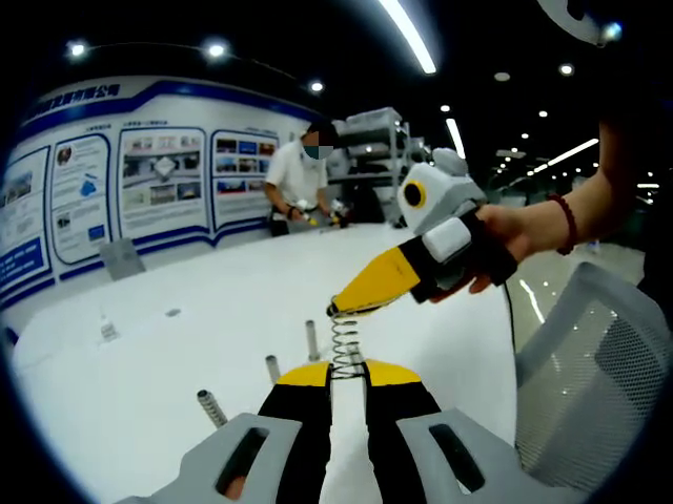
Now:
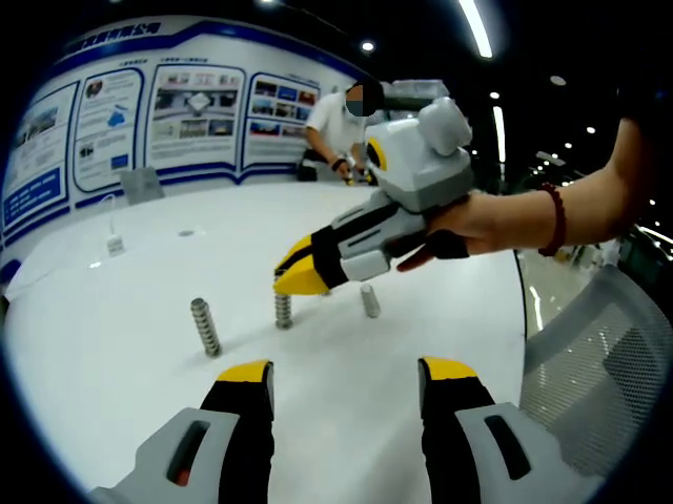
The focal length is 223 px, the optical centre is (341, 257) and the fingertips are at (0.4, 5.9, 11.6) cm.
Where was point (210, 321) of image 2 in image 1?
[218, 408]
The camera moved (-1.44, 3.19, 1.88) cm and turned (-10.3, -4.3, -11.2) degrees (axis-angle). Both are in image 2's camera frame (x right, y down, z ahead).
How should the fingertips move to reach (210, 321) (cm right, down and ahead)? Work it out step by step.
Same point in image 1: (218, 408)
Lens distortion: too large to triangulate
Depth ~ 15.5 cm
Right of the camera ~ -10.7 cm
Down from the camera ~ 5.3 cm
Offset = (right, down, depth) - fingertips = (-10.7, 5.3, 15.5) - (0.4, 5.9, 11.6) = (-11.1, -0.6, 3.9) cm
If I closed now, would that point be between the fingertips? no
